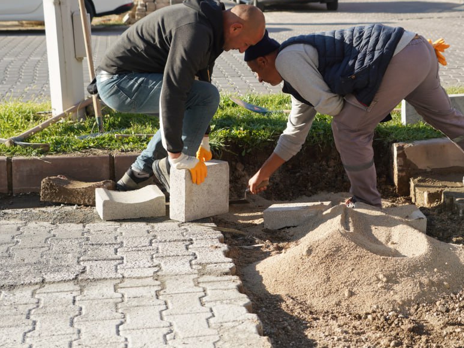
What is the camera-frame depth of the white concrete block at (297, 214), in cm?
438.3
